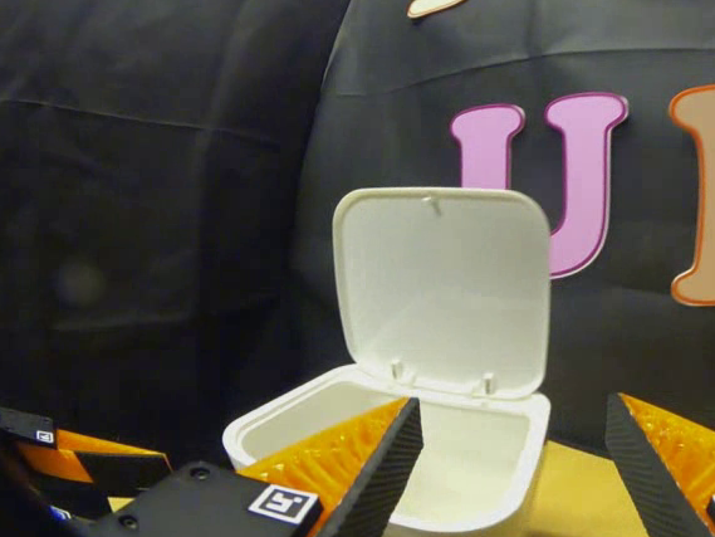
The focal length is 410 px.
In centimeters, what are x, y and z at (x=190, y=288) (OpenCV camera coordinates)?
(-37.7, 4.9, 85.6)

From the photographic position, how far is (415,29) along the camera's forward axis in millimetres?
702

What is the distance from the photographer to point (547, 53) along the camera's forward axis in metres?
0.495

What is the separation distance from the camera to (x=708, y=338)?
360mm

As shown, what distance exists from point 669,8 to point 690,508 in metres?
0.646

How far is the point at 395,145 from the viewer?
74.5cm

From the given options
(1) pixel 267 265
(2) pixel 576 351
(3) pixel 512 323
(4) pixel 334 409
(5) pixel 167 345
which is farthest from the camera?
(1) pixel 267 265

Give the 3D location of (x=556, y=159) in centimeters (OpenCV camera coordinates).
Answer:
(26.6, -17.6, 50.4)

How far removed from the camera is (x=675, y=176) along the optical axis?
14.71 inches

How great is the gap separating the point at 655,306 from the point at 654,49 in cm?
39.9

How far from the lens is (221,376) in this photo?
35.90 inches

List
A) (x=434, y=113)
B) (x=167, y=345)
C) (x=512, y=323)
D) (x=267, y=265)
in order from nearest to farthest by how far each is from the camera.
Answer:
(x=512, y=323), (x=434, y=113), (x=167, y=345), (x=267, y=265)

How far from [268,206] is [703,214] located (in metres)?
0.842

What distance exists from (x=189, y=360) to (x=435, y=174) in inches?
27.37

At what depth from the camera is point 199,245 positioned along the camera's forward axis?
0.857 m

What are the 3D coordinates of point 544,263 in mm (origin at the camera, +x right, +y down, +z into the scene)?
(130, -4, 267)

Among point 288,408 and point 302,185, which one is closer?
point 288,408

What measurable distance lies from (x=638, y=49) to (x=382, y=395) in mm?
570

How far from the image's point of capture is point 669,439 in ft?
0.278

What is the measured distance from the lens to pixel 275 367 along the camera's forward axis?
3.246 feet

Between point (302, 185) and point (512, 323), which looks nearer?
point (512, 323)

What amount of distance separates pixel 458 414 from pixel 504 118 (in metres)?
0.487

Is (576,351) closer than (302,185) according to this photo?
Yes
